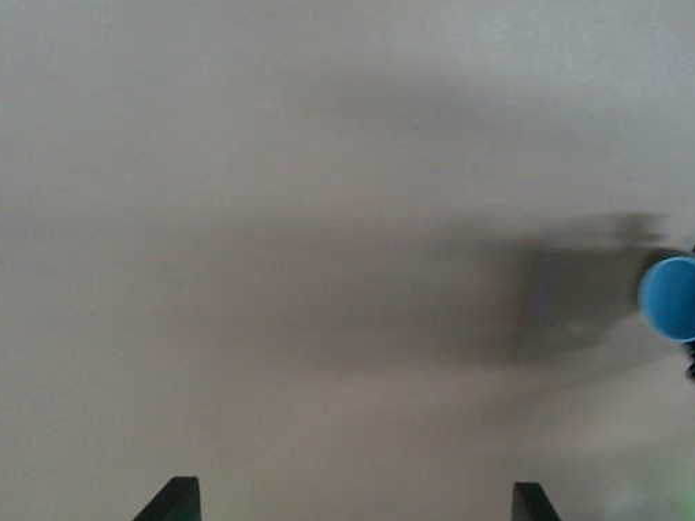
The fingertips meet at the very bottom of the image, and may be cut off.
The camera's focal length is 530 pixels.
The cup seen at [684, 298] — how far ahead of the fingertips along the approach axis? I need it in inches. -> 13.3 inches
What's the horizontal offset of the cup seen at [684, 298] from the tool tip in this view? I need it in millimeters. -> 287 millimeters to the right
